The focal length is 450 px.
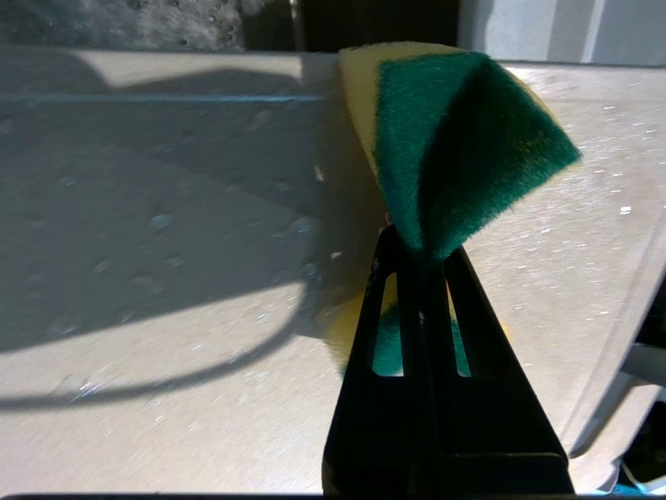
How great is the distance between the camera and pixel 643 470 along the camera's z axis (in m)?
0.238

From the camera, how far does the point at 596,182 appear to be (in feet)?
0.473

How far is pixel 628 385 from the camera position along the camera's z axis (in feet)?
0.709

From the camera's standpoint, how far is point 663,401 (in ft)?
0.792

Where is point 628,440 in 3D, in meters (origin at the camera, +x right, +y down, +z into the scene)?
(0.168, 0.109, 0.240)

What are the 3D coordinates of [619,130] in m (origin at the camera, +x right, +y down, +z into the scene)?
(0.090, -0.038, 0.134)

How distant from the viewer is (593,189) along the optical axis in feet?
0.475

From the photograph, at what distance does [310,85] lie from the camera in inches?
4.55

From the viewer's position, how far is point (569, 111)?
12.8cm

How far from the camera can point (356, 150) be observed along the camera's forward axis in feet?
0.415

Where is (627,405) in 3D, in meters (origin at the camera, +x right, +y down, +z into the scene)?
(0.154, 0.081, 0.220)

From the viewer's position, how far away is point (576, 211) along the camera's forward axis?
0.149 metres
